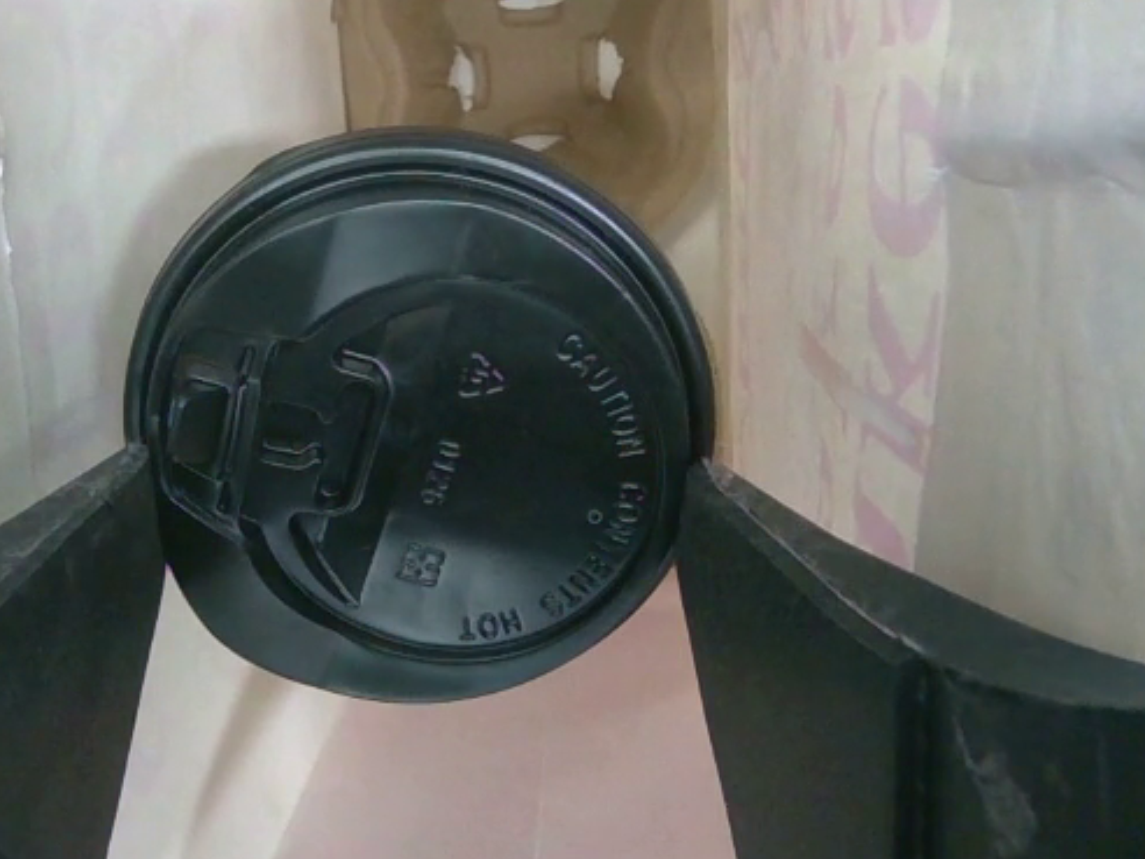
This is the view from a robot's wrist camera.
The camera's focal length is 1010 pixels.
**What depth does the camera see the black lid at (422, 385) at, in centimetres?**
13.8 centimetres.

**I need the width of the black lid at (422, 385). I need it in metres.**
0.081 metres.

